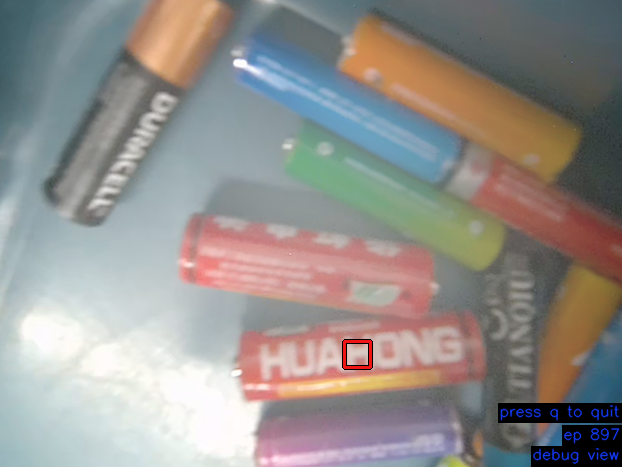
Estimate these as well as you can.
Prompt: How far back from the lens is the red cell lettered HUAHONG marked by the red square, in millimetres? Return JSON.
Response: {"value_mm": 102}

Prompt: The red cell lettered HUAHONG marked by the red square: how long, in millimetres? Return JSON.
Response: {"value_mm": 48}

